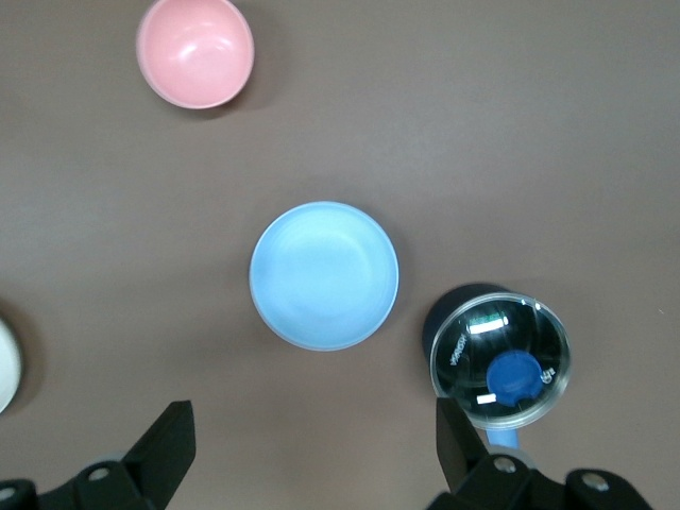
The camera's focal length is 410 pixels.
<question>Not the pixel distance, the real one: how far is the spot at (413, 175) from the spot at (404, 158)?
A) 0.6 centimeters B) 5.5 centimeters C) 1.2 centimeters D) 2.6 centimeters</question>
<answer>D)</answer>
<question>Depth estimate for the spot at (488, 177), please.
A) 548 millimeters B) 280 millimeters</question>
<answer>A)</answer>
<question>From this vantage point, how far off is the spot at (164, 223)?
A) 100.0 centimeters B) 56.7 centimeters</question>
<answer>B)</answer>
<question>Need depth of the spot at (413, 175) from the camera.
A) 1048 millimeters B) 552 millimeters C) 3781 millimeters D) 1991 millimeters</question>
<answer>B)</answer>
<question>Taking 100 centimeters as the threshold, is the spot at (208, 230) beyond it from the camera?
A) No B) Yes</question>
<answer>A)</answer>
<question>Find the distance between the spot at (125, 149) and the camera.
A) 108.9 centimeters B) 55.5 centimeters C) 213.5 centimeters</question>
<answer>B)</answer>
